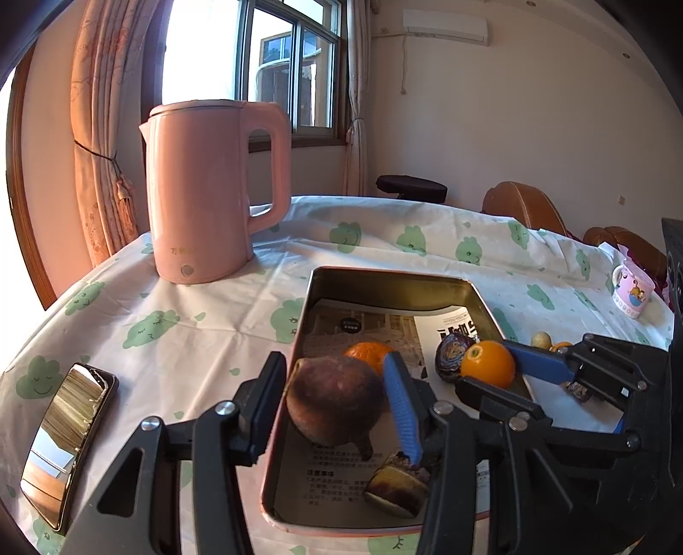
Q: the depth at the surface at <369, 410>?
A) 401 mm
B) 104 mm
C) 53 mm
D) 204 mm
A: B) 104 mm
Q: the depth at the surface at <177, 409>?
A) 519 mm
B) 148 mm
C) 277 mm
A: B) 148 mm
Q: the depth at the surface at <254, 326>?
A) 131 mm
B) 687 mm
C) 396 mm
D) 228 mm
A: D) 228 mm
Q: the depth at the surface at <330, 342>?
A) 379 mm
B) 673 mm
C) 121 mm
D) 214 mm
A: D) 214 mm
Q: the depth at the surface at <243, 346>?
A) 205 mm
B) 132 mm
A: A) 205 mm
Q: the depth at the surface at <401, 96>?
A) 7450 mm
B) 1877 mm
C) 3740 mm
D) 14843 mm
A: B) 1877 mm
